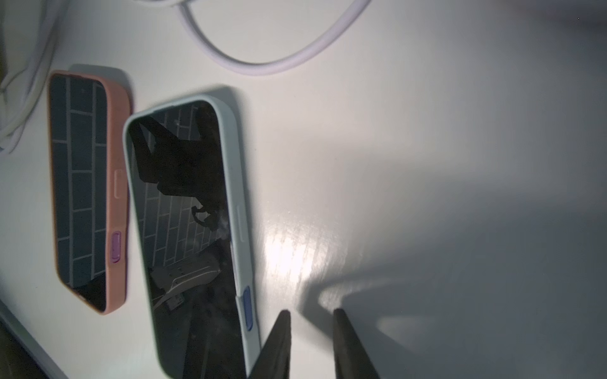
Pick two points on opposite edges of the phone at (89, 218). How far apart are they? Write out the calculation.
Physical size: about 14.6 cm
Edges: (89, 75), (89, 305)
Size in the image = 305 - 75 = 230 px
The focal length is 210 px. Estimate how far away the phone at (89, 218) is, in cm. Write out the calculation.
Depth = focal length * physical size / size in the image = 210 * 14.6 / 230 = 13.3 cm
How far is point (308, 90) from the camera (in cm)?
8.9
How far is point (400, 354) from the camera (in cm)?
8.7
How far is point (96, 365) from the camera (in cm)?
18.0
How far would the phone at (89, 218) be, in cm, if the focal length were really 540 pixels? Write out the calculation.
Depth = focal length * physical size / size in the image = 540 * 14.6 / 230 = 34.3 cm
